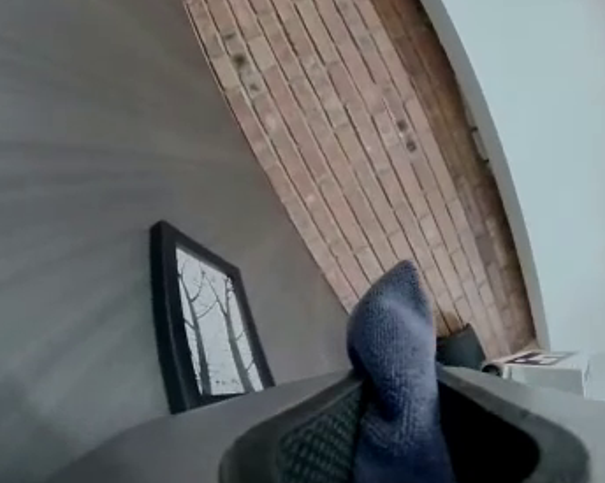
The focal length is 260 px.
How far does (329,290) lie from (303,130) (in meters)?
0.48

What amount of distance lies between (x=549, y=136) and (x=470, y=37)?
1.351ft

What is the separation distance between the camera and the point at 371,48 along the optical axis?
0.69 metres

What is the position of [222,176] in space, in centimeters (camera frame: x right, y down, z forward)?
(-13.6, -10.7, 45.9)

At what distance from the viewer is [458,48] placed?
0.57 meters

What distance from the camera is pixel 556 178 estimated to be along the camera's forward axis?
59.7cm

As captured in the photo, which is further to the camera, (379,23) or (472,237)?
(472,237)

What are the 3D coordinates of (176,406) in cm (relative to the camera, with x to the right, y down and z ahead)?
(-7.9, 9.4, 14.6)

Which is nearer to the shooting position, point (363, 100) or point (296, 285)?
point (296, 285)

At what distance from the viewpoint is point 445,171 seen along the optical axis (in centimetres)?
76.2

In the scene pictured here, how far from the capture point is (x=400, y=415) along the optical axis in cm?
8.6

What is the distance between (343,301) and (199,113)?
67.1 cm

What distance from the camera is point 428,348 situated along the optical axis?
3.55 inches

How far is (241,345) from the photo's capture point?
24.5 cm

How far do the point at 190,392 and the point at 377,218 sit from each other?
0.74m

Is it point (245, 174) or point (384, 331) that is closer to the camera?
point (384, 331)

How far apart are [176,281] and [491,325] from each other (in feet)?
3.75

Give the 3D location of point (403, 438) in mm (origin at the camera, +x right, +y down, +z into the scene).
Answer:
(33, 76, 83)

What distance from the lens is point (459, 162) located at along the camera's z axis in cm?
75.0

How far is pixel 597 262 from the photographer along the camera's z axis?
64.5 centimetres

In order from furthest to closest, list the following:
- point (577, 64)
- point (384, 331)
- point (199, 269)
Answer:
point (577, 64) > point (199, 269) > point (384, 331)

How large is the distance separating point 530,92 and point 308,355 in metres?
0.94

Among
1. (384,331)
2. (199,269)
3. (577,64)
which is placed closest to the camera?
(384,331)
